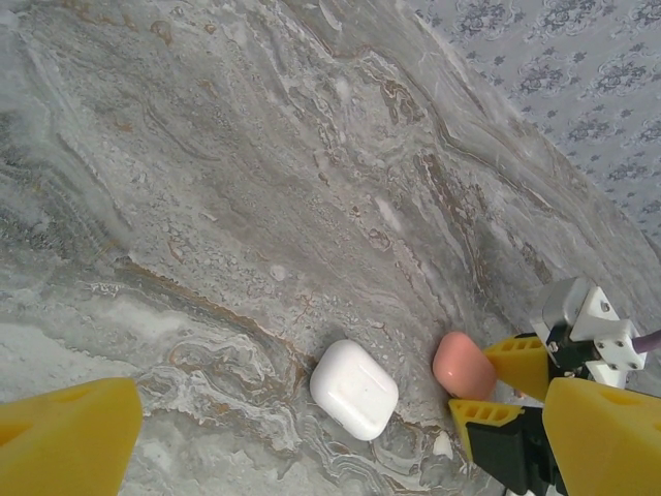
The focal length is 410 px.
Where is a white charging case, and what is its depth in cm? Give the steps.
Location: (352, 388)
Edge pixels: (321, 357), (386, 422)
Size in the image = sqrt((386 - 321)**2 + (422 - 357)**2) = 92 px
Physical size ~ 5.8 cm
Distance from the camera = focal length * physical size / size in the image = 410 * 5.8 / 92 = 25.8 cm
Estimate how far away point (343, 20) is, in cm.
35.7
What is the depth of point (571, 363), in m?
0.236
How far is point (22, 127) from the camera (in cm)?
19.3
